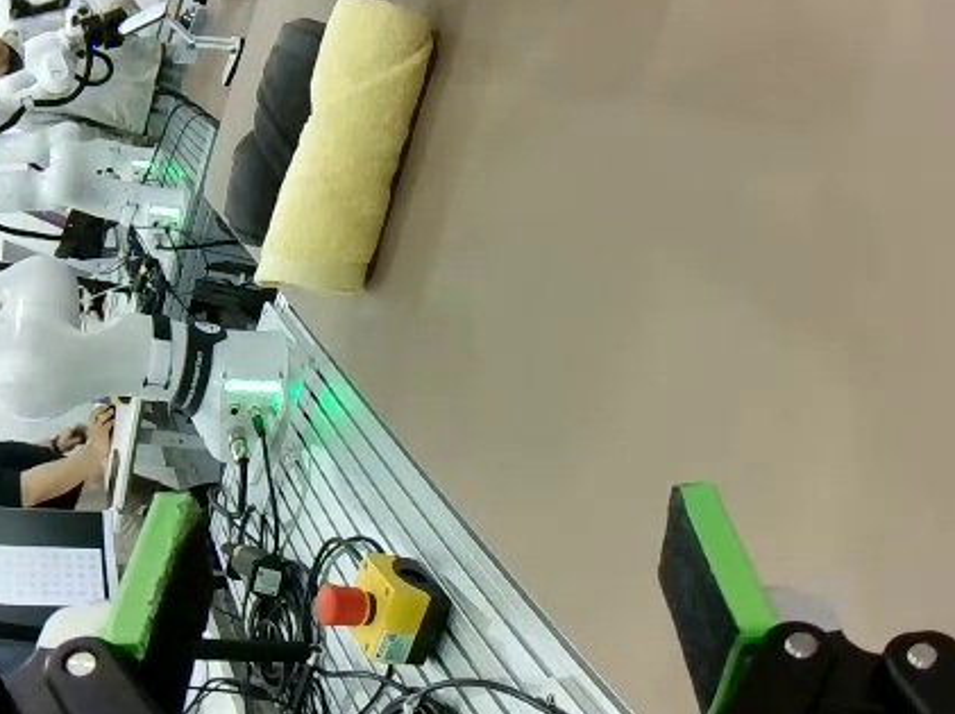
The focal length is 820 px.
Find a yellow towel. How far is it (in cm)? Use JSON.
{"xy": [343, 139], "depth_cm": 55.8}
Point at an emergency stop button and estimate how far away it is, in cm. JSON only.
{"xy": [357, 606], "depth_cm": 66.7}
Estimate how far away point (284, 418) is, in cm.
108.8
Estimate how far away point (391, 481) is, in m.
0.818
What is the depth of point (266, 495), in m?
1.112
